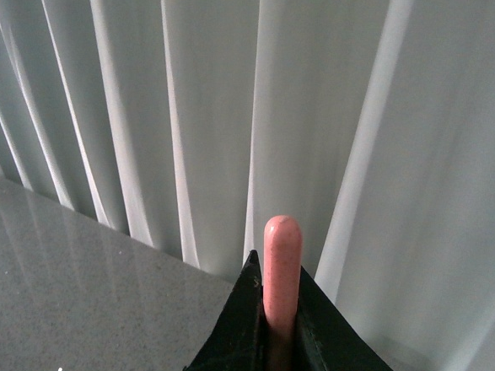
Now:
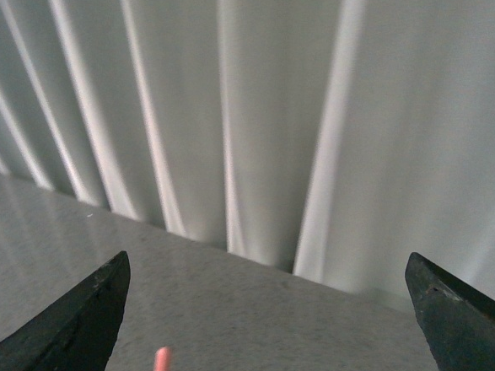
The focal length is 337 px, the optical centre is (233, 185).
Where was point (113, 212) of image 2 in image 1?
[131, 237]
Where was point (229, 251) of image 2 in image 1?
hidden
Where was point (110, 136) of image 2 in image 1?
[136, 167]
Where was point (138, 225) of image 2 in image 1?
[155, 253]
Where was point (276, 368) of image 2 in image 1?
out of view
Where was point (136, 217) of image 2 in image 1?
[153, 244]
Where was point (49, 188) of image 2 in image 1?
[71, 207]
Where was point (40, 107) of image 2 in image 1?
[72, 132]
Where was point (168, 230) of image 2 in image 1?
[183, 260]
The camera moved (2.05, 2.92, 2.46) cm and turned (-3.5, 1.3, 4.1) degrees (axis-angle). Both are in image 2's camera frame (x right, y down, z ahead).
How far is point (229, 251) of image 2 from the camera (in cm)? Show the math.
Match in image 1: hidden, so can't triangulate
Depth by eye ~ 59.2 cm
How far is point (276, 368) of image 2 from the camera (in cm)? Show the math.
Match in image 1: out of view, so can't triangulate
Depth by eye ~ 41.0 cm
